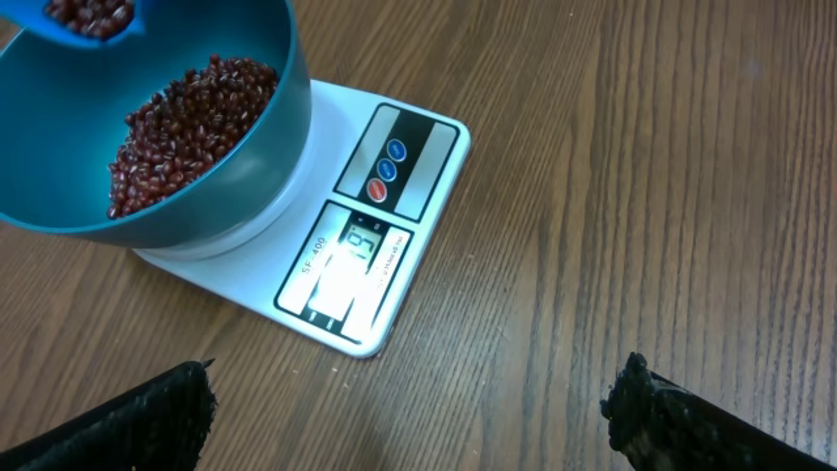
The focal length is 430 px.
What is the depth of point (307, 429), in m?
0.221
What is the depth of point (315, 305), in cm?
22.8
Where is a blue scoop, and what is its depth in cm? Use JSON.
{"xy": [45, 26], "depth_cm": 21.0}
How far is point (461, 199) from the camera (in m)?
0.258
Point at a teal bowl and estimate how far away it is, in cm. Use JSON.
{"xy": [71, 89], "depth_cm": 24.4}
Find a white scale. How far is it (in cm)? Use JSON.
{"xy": [315, 263], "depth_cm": 23.6}
